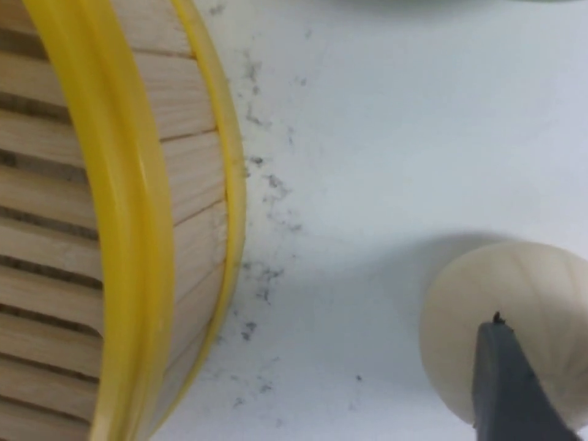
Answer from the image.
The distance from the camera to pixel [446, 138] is 14.8 cm.
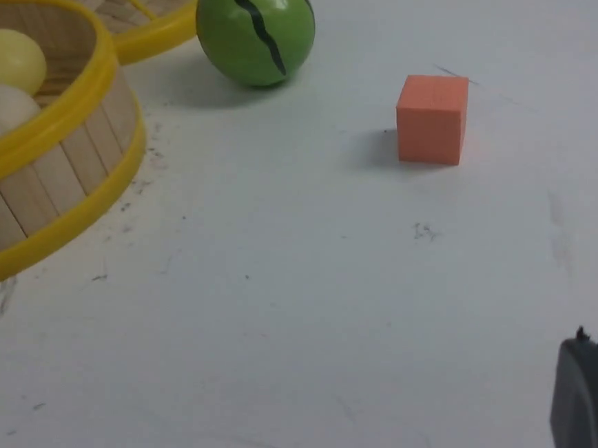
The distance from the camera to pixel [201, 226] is 34.0 cm.
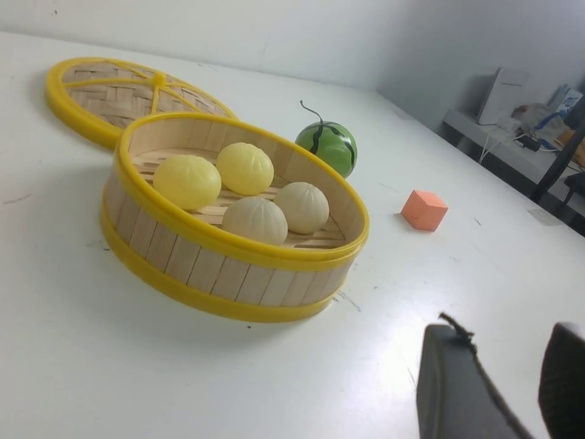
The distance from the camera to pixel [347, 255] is 43.1 cm.
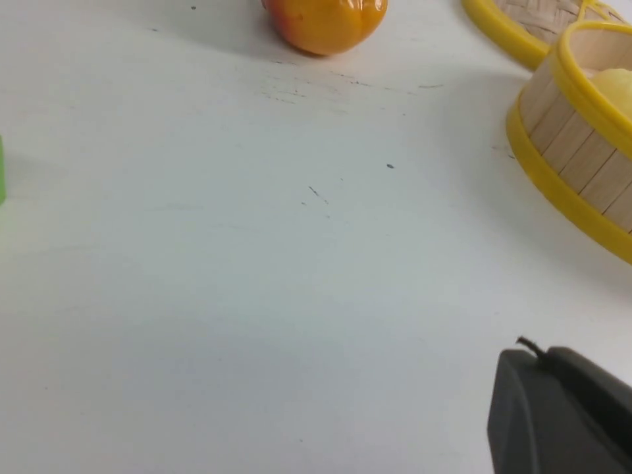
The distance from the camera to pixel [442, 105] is 43.0 cm.
